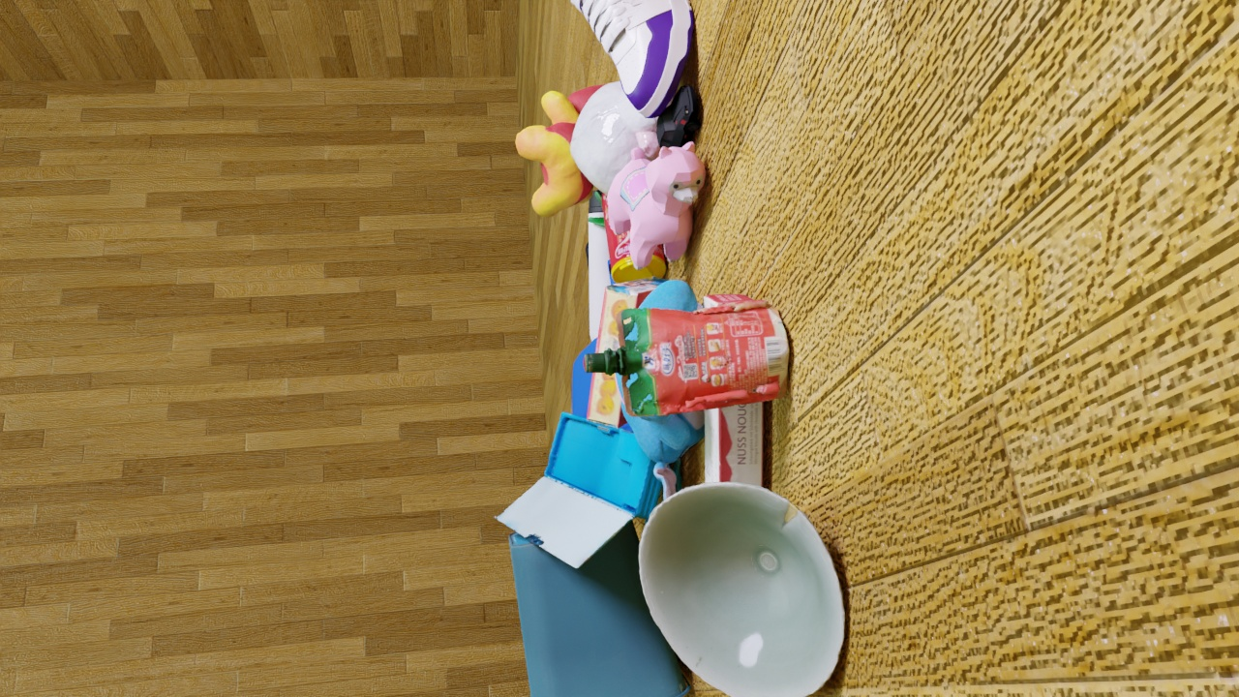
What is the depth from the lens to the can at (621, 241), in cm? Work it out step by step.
Opposite edges: (602, 196), (664, 278)
Physical span across the line of sight: about 12.8 cm
Apparent span = sqrt((664 - 602)^2 + (278 - 196)^2) = 103 px
Focal length: about 890 px
Depth = focal length * physical span / apparent span = 890 * 12.8 / 103 = 110.6 cm
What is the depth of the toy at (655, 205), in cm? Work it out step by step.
Opposite edges: (639, 147), (639, 269)
Physical span across the line of sight: about 12.7 cm
Apparent span = 269 - 147 = 122 px
Depth = focal length * physical span / apparent span = 890 * 12.7 / 122 = 92.6 cm
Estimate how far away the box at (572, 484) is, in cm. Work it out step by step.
Opposite edges: (628, 431), (551, 555)
Physical span across the line of sight: about 17.4 cm
Apparent span = sqrt((628 - 551)^2 + (555 - 431)^2) = 146 px
Depth = focal length * physical span / apparent span = 890 * 17.4 / 146 = 106.1 cm
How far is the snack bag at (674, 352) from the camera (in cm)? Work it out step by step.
Opposite edges: (585, 366), (788, 353)
Physical span across the line of sight: about 15.6 cm
Apparent span = sqrt((788 - 585)^2 + (366 - 353)^2) = 203 px
Depth = focal length * physical span / apparent span = 890 * 15.6 / 203 = 68.4 cm
